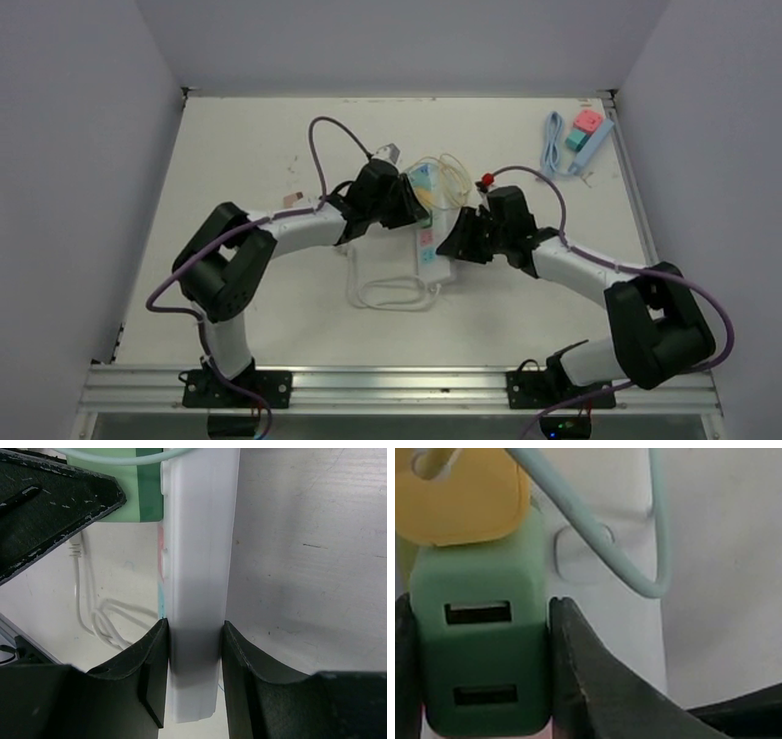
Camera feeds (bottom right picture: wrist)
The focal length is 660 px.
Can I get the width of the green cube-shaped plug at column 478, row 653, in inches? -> Around 1.0 in
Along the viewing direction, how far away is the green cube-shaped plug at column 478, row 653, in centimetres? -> Around 12.7 cm
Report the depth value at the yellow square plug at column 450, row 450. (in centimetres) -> Around 11.2 cm
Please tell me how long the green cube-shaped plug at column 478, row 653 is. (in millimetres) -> Around 39 mm
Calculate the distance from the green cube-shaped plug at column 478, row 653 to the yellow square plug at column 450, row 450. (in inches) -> Around 1.6 in
